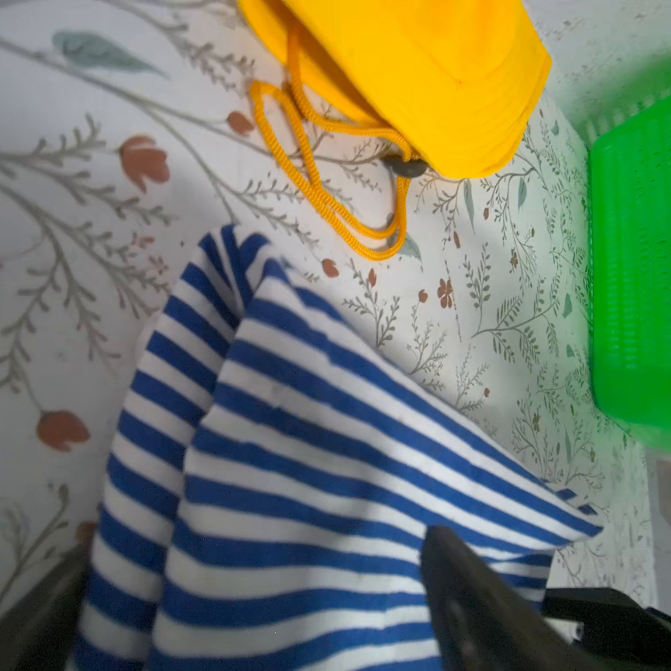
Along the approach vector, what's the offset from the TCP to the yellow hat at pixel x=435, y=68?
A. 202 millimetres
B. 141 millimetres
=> B. 141 millimetres
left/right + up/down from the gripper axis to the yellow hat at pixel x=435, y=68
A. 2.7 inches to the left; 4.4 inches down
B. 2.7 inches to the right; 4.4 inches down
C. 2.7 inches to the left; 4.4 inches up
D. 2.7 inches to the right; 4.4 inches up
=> D. 2.7 inches to the right; 4.4 inches up
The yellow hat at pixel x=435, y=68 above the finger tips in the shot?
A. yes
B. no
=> A. yes
